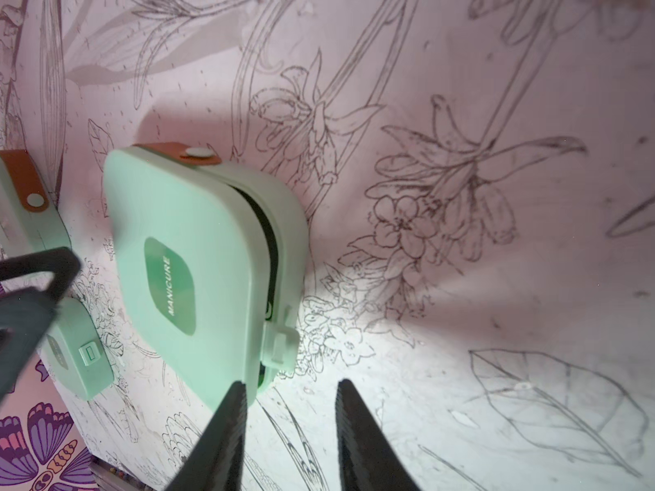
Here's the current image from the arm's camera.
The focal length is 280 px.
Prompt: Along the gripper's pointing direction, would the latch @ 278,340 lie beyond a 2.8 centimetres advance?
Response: no

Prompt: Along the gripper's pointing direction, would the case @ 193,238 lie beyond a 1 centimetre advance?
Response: yes

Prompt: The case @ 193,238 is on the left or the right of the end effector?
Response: Left, I think.

